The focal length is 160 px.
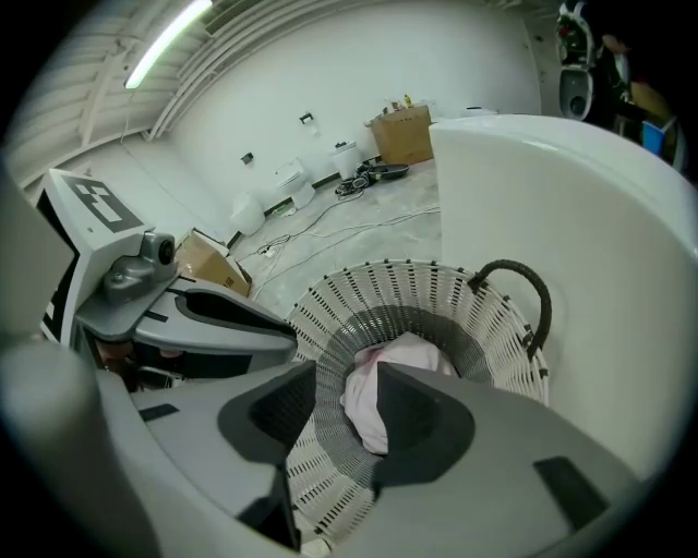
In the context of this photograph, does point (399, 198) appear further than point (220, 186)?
No

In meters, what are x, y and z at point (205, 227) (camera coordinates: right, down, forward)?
(-2.350, -0.930, 2.213)

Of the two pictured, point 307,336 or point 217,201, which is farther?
point 217,201

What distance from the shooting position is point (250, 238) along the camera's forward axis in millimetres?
2365

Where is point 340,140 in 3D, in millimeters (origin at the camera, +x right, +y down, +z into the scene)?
(-57, -2105, 1984)

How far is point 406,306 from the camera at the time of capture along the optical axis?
33.4 centimetres

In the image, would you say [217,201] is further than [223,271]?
Yes

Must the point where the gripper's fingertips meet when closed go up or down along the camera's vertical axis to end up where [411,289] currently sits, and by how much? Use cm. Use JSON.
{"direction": "up", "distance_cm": 3.9}

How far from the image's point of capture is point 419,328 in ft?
1.178

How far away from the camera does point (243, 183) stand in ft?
7.621

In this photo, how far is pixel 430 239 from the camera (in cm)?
79.8

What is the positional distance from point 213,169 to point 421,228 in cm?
334.7

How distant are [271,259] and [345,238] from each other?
2.523 feet

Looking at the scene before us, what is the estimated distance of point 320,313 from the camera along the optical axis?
345 mm

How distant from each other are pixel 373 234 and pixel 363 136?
2.069 meters

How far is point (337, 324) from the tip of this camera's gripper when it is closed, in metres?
0.273

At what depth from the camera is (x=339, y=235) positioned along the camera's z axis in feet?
3.914

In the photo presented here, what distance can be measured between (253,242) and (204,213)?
1288mm

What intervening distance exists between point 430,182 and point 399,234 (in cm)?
75.7

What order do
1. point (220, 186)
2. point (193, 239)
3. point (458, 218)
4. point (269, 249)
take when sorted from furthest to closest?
point (220, 186) → point (269, 249) → point (193, 239) → point (458, 218)

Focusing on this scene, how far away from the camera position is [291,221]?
6.247ft

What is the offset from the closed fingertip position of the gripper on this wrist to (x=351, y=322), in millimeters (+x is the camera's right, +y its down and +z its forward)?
(24, 43, 281)

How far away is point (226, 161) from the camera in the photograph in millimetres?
1991

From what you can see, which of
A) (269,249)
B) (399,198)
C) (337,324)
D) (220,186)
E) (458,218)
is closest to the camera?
(458,218)

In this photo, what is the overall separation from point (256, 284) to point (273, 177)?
2106 mm

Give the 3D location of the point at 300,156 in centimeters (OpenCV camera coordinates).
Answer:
(-68.2, -194.5, 213.1)

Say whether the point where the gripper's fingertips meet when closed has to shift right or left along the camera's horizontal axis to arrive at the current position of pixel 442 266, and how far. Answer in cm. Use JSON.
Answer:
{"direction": "right", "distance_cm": 15.9}
